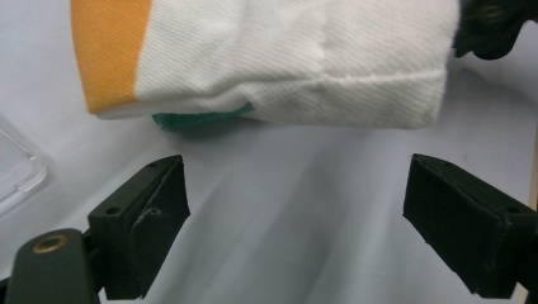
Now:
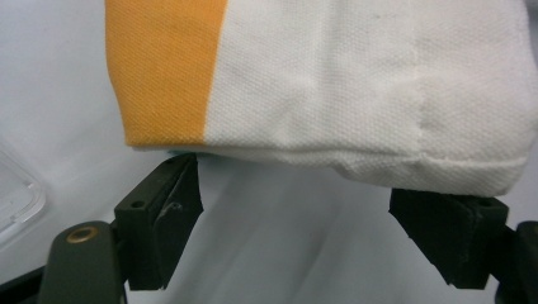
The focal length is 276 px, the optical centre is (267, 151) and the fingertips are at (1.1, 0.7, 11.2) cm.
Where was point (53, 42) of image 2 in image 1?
[49, 27]
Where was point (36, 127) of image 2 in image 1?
[35, 105]
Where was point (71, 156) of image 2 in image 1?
[71, 132]
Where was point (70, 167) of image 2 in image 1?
[70, 142]
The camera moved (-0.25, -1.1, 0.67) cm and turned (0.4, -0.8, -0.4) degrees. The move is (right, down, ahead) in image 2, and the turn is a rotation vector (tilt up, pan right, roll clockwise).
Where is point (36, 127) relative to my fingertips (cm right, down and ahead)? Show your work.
In image 1: (35, 105)
Lens distortion: small
Corrected for the turn = (35, 105) rotated by (-0.4, 0.8, 0.4) degrees = (42, 106)
Parallax in y = 106 - 127 = -21 px
Pixels from centre = 106 - 151 = -45 px
Depth = (focal length * move down - pixels from centre * move ahead) / parallax = (276 * (-1.1) - (-45) * 0.67) / (-21) = (-303.6 - (-30.15)) / (-21) = -273.45 / (-21) = 13.0 cm
Right of the camera ~ -11.1 cm
Down from the camera ~ -1.2 cm
From the fingertips = (right, down, depth) - fingertips = (-11.1, -1.2, 13.0) - (1.1, 0.7, 11.2) = (-12.2, -1.9, 1.8) cm
Between the fingers? no
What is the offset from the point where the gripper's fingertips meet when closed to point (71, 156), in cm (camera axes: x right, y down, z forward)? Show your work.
In image 1: (71, 132)
Lens distortion: small
Corrected for the turn = (71, 132) rotated by (-0.4, 0.8, 0.4) degrees = (77, 133)
Parallax in y = 133 - 156 = -23 px
Pixels from centre = 133 - 151 = -18 px
Depth = (focal length * move down - pixels from centre * move ahead) / parallax = (276 * (-1.1) - (-18) * 0.67) / (-23) = (-303.6 - (-12.06)) / (-23) = -291.54 / (-23) = 12.7 cm
Right of the camera = (x - centre x) * depth / focal length = (71 - 267) * 12.7 / 276 = -9.0 cm
Down from the camera = (y - centre y) * depth / focal length = (156 - 151) * 12.7 / 276 = 0.2 cm
From the fingertips = (right, down, depth) - fingertips = (-9.0, 0.2, 12.7) - (1.1, 0.7, 11.2) = (-10.1, -0.5, 1.5) cm
Between the fingers? no
